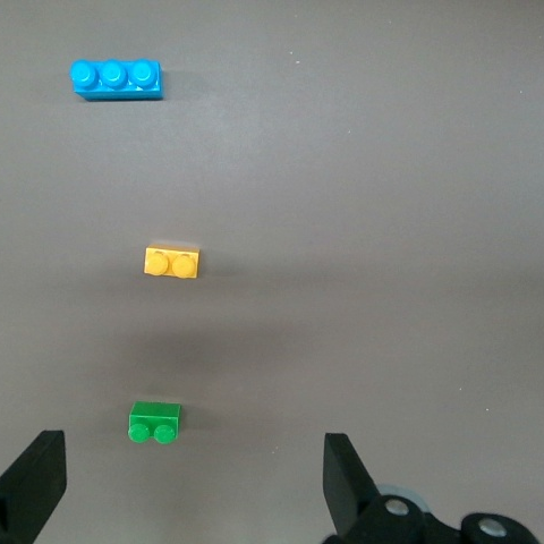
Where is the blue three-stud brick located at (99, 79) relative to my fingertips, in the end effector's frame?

left by 12.6 centimeters; up by 24.8 centimeters; forward by 33.2 centimeters

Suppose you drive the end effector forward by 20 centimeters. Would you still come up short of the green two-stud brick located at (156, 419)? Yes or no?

yes

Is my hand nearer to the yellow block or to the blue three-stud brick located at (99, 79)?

the yellow block

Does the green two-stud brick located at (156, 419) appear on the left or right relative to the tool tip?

left

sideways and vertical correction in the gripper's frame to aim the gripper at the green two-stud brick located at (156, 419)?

left by 7.7 centimeters; down by 15.6 centimeters

